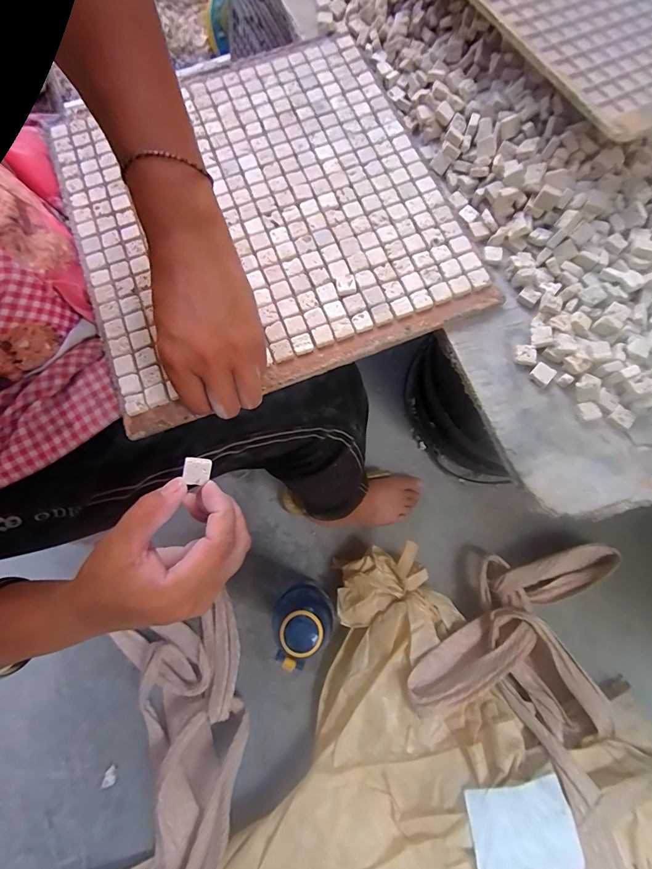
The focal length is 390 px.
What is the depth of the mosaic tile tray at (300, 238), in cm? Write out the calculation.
Endpoints: (91, 304), (447, 196)
Physical size ≈ 33.4 cm
Size in the image = √((447 - 91)² + (304 - 196)²) = 372 px
Distance from the camera = focal length × physical size / size in the image = 390 × 33.4 / 372 = 35.0 cm
